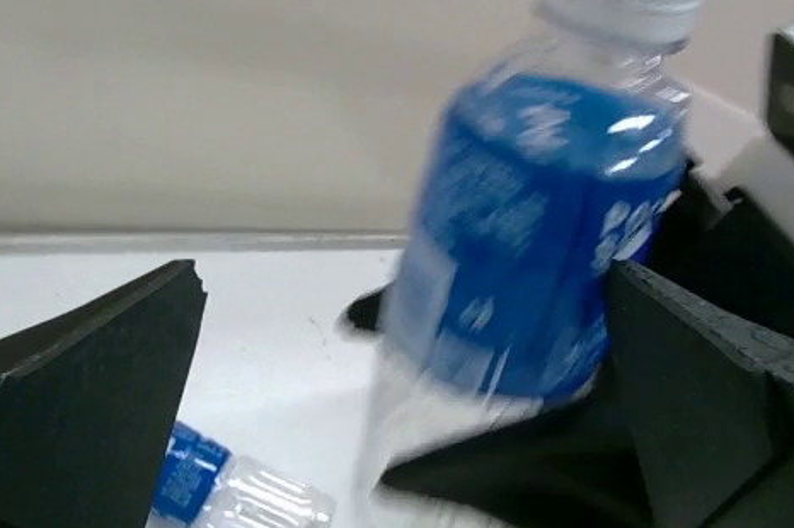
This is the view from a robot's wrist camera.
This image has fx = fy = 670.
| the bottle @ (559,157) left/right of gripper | right |
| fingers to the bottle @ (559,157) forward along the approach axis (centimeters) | 1.6 |
